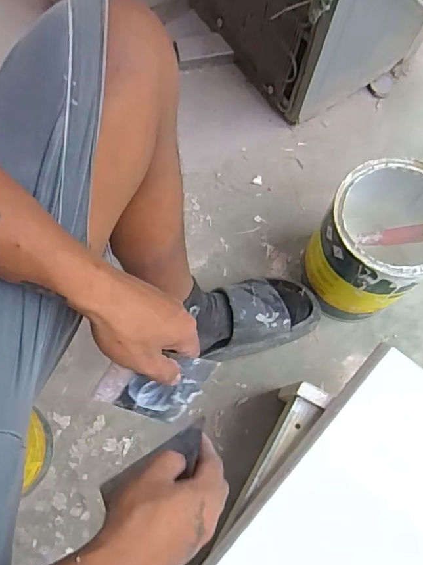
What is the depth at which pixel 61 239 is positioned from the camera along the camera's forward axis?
33.4 centimetres

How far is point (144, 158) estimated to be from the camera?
0.398m

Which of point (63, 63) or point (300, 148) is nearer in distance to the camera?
point (63, 63)

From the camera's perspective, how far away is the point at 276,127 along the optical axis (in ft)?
2.918

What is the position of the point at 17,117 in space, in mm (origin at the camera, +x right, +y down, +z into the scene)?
(-146, -123, 346)

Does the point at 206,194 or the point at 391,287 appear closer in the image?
the point at 391,287

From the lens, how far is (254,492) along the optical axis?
51.4cm

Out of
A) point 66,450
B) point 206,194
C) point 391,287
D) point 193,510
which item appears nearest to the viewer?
point 193,510

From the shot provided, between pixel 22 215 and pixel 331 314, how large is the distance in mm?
555

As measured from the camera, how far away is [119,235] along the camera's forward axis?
1.535 ft

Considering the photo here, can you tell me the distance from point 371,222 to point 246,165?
24.1 cm

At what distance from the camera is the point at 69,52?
34.1 centimetres

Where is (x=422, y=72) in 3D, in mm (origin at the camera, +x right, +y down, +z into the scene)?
(403, -400, 945)

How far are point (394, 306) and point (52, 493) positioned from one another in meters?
0.616

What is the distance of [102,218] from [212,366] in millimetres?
176

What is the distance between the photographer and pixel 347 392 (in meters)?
0.526

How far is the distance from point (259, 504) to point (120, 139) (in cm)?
40.5

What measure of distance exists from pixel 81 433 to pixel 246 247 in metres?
0.412

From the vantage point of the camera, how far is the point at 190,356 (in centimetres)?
42.4

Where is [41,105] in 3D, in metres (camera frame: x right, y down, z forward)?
(-0.127, -0.130, 0.344)

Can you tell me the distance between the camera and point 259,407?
0.707 m

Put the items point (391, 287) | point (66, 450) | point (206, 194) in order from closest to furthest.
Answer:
point (391, 287) → point (66, 450) → point (206, 194)

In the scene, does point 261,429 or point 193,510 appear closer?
point 193,510
